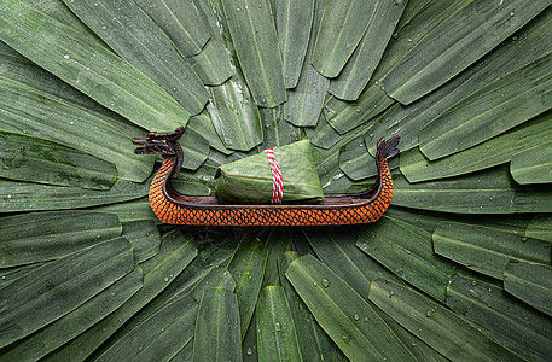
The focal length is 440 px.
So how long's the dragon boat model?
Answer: 20.0 centimeters.
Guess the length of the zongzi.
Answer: 8.3 centimeters.
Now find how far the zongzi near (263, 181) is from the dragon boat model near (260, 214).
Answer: 2.7 centimeters.
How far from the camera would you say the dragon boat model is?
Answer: 36.0 centimeters.
